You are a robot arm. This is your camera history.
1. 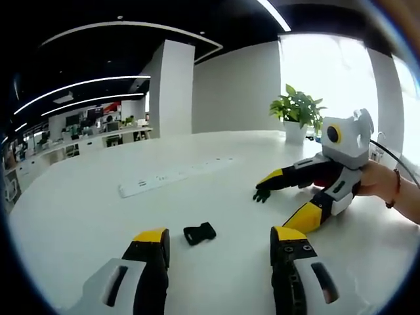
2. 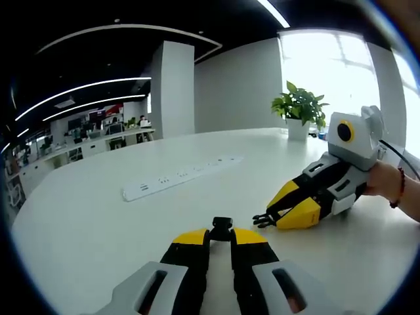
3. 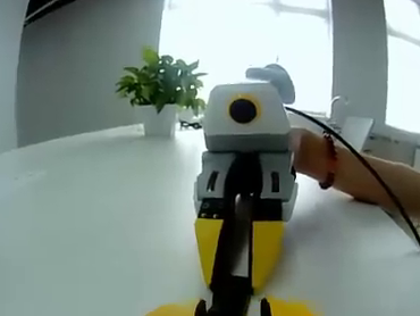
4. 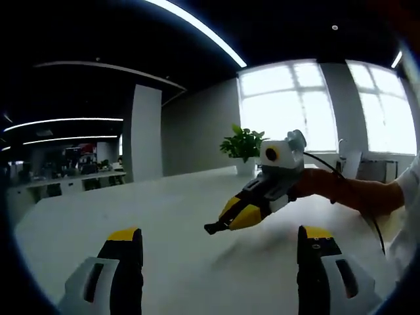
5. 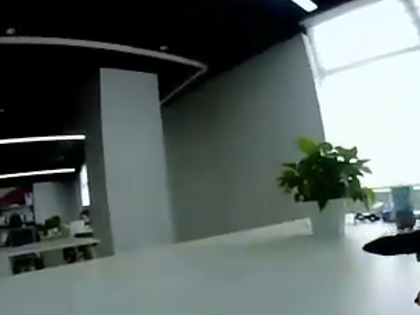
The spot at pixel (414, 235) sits 27.5 centimetres from the camera.
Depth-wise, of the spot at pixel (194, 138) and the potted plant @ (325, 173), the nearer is the potted plant @ (325, 173).
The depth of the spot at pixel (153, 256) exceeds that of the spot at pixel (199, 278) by 38.2 centimetres.
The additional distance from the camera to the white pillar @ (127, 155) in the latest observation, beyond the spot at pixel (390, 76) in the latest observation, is 73.3 centimetres.
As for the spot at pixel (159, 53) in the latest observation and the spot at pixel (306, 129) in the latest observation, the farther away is the spot at pixel (159, 53) in the latest observation.
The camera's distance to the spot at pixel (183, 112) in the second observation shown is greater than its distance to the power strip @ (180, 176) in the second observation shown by 213.2 centimetres.
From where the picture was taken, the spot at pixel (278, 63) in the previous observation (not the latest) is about 191.8 centimetres away.
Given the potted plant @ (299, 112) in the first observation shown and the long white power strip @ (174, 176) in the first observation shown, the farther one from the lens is the potted plant.
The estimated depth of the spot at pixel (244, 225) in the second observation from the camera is 14.8 centimetres.
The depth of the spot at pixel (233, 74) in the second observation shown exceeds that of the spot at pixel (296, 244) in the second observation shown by 230.0 centimetres.
